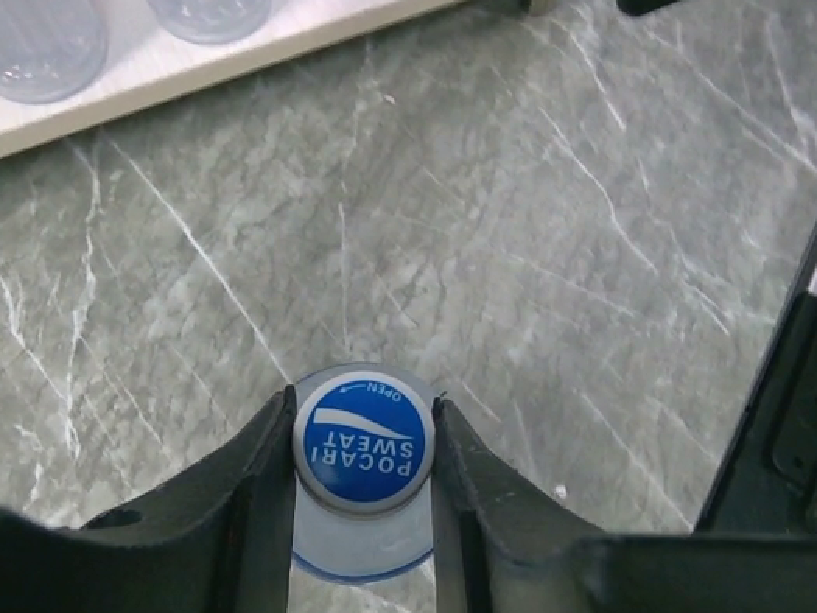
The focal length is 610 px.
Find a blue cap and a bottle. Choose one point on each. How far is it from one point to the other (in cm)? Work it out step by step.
Blue cap: at (364, 423), depth ≈ 12.2 cm
Bottle: at (206, 0), depth ≈ 29.3 cm
Gap in the image plane ≈ 20.0 cm
Depth gap = 29.3 - 12.2 = 17.1 cm
Straight-line distance = √(gap in the image plane² + depth gap²) = √(20.0² + 17.1²) = 26.3 cm
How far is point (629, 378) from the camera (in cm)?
35.1
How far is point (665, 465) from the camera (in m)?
0.338
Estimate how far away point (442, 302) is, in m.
0.355
